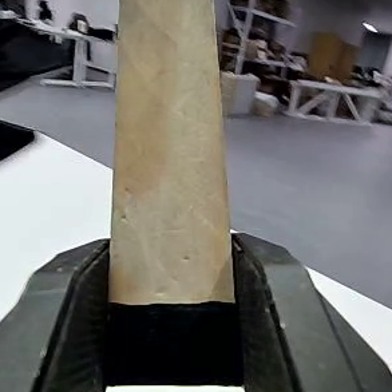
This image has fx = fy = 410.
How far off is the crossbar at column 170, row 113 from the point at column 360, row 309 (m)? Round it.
~0.37 m

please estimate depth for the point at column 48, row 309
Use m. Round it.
~0.06 m

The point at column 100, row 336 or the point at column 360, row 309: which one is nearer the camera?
the point at column 100, row 336

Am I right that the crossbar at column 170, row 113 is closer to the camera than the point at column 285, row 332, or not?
no

